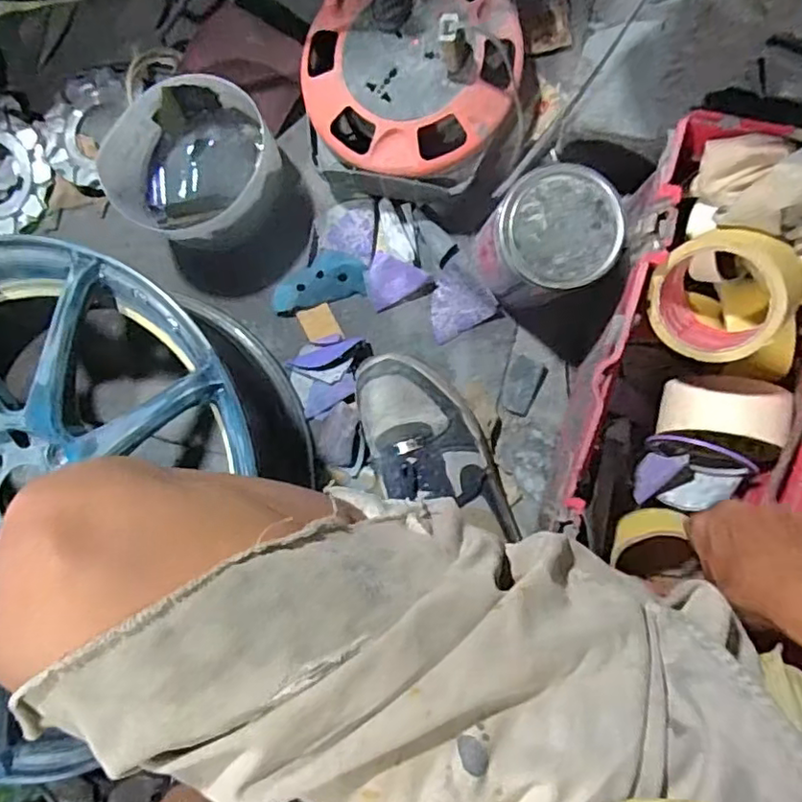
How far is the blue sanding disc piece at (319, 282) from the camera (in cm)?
65.2
